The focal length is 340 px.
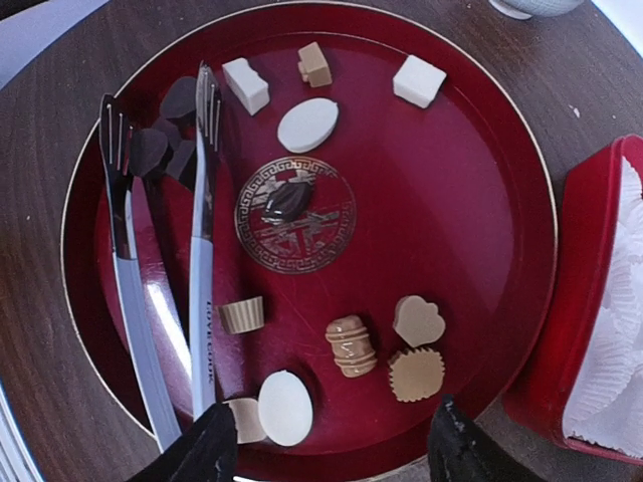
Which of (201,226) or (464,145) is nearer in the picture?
(201,226)

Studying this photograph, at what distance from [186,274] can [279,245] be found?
0.193 ft

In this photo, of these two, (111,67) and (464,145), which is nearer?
(464,145)

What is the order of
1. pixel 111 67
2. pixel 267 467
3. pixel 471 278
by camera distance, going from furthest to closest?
1. pixel 111 67
2. pixel 471 278
3. pixel 267 467

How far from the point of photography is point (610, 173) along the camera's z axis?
0.468 ft

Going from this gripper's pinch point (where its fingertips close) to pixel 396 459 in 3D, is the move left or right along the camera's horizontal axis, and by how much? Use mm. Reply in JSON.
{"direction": "right", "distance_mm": 34}

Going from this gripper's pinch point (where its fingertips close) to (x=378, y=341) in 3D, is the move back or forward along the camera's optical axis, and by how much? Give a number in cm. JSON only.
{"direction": "forward", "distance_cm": 8.6}

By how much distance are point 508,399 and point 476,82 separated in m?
0.196

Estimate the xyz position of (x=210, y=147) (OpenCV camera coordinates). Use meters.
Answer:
(-0.064, -0.050, 0.175)

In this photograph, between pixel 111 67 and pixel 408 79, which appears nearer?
pixel 408 79

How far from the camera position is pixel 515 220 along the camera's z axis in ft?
0.615

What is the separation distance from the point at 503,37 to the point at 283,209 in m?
0.231

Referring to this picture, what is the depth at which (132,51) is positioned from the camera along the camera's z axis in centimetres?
23.1

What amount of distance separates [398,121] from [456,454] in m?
0.185

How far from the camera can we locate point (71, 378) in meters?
0.181

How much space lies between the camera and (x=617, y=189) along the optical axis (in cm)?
13.6

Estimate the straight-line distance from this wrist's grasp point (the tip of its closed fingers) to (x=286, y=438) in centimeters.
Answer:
8.0

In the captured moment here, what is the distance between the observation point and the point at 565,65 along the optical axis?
0.712 feet

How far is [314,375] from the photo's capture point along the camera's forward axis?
0.574ft

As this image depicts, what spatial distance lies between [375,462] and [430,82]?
22.0 cm

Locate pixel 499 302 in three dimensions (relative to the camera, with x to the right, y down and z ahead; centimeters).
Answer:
(10.1, 3.7, 17.8)

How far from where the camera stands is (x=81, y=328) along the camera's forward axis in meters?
0.162

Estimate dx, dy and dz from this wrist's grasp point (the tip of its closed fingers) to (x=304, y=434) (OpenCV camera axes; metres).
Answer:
(-0.013, 0.046, 0.063)

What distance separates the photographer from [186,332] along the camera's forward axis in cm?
18.2

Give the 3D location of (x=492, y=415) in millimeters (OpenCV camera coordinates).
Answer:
(100, 106, 170)

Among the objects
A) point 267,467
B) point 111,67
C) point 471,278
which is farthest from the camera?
point 111,67

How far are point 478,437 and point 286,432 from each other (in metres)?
0.117
